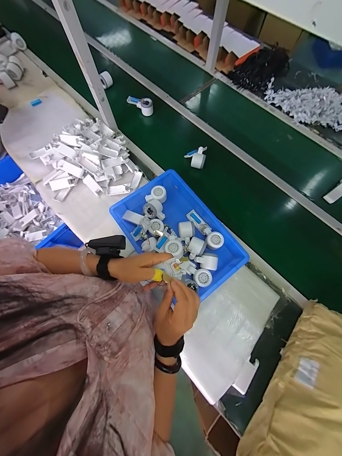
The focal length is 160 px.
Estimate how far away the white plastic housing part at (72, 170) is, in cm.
63.8
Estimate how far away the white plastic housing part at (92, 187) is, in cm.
64.7
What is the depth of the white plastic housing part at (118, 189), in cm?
64.7
